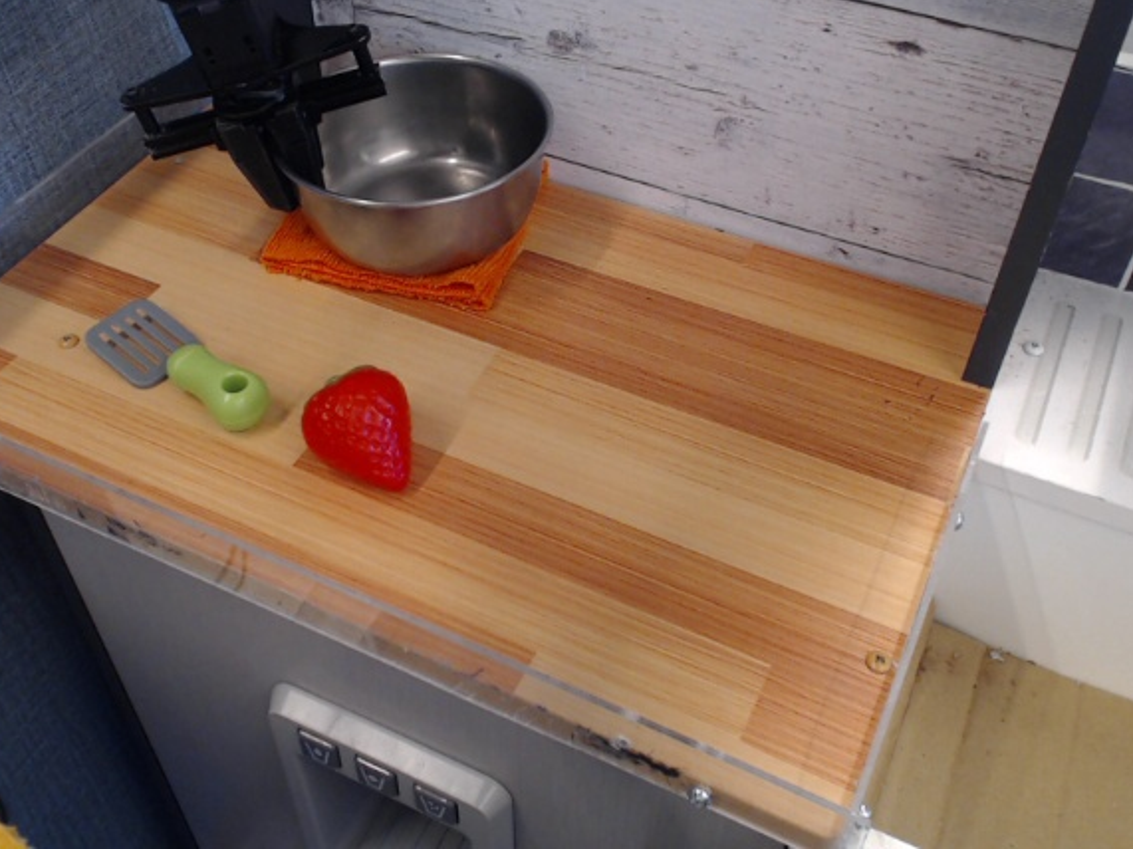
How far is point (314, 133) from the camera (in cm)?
49.3
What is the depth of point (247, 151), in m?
0.495
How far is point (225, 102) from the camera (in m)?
0.488
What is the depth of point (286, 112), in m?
0.485
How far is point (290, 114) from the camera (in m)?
0.485
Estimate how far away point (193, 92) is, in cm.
47.7
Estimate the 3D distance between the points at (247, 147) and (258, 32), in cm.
5.1
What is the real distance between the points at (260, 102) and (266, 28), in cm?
3.4
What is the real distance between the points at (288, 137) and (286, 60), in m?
0.032
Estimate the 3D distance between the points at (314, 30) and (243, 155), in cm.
5.9
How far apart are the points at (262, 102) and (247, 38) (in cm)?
3.7
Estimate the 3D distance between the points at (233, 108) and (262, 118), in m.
0.013
